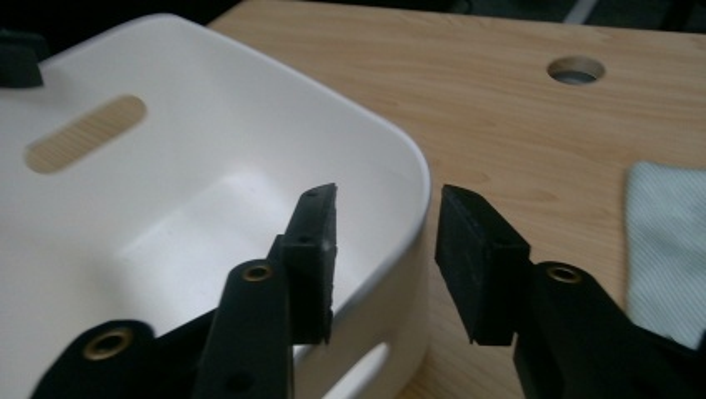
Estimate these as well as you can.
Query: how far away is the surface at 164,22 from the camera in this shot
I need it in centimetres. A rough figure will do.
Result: around 24cm
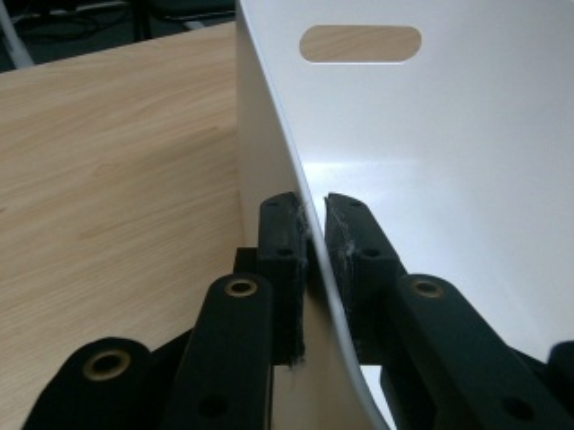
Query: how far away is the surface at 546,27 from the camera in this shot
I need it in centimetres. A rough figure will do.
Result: around 23cm
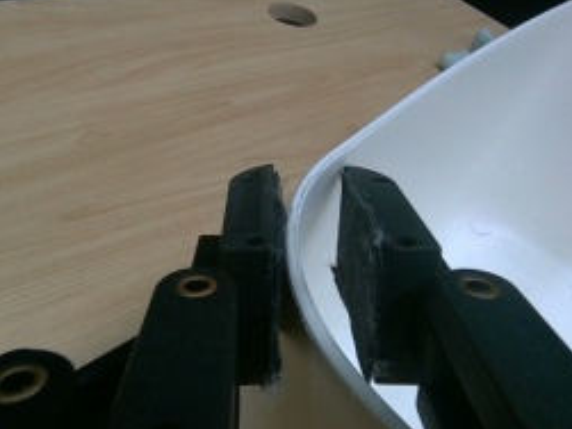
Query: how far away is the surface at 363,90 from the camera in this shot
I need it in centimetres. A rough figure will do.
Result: around 41cm
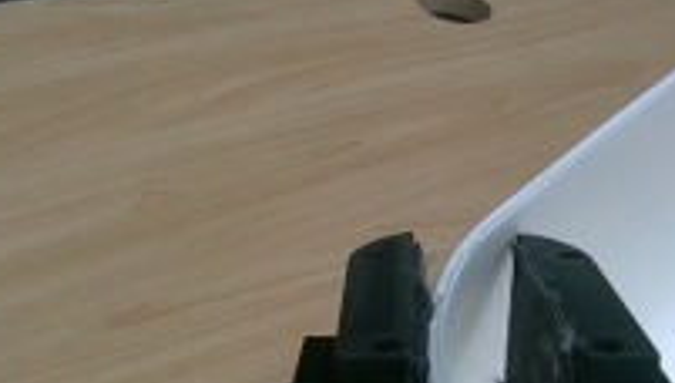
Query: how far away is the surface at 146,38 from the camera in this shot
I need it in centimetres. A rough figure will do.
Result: around 42cm
